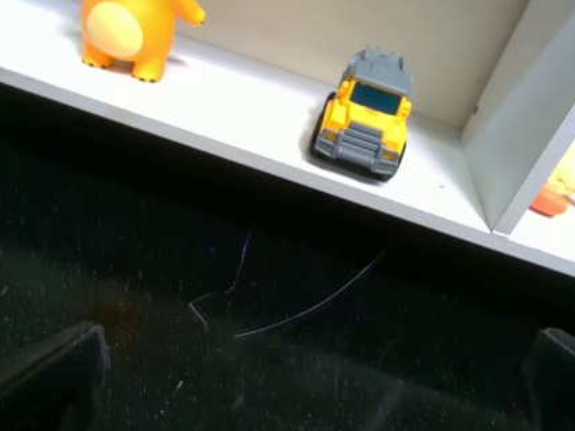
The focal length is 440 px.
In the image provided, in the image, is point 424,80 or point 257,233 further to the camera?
point 424,80

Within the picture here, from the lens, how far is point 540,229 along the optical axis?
0.321 m

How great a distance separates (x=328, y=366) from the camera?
28.6cm

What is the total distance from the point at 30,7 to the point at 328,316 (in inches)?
15.68

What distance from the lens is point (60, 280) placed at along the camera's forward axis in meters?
0.286

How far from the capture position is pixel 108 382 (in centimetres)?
23.9

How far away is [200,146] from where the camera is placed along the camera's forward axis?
12.22 inches

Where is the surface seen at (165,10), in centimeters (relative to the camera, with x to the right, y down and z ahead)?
(-8.9, -15.0, 32.4)

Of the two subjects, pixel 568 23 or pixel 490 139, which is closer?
pixel 568 23

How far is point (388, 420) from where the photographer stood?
264 mm

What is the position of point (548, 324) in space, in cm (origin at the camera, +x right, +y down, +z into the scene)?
(23.2, 9.6, 38.5)

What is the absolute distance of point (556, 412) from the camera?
0.290ft

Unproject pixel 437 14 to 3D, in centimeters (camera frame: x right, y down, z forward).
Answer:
(13.8, -18.5, 40.4)

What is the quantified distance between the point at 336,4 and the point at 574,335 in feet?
1.212

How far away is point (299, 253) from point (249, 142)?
0.358 feet

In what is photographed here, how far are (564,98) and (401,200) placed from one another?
0.115m

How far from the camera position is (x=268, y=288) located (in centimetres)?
32.9

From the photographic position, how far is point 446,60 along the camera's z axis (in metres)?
0.424

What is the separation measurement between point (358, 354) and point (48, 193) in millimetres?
270

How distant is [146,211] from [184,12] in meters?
0.157

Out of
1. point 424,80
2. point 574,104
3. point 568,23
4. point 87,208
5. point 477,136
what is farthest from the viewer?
point 424,80

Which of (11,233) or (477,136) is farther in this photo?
(477,136)

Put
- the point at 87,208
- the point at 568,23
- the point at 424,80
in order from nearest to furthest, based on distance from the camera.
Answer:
the point at 568,23 → the point at 87,208 → the point at 424,80
